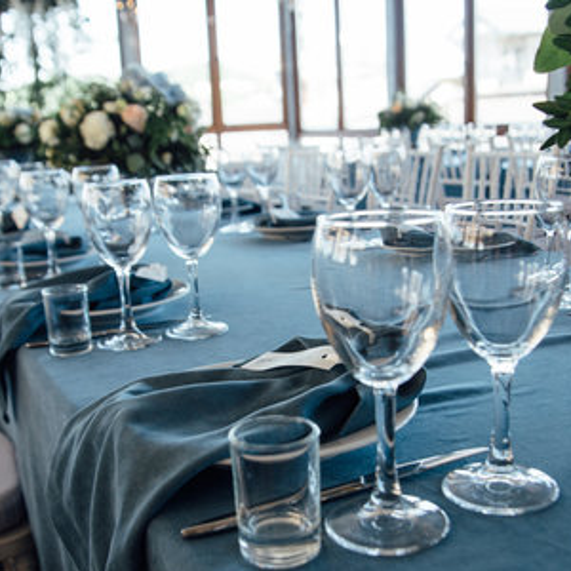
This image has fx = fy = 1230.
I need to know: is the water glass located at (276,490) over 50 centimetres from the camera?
yep
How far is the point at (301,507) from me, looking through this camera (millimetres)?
642 millimetres
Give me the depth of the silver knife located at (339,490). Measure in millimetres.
706 millimetres
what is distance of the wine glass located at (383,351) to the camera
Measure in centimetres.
64.9 centimetres
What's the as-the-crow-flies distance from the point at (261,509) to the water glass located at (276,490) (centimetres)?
1.4 centimetres
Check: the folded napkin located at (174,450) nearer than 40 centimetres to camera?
nope
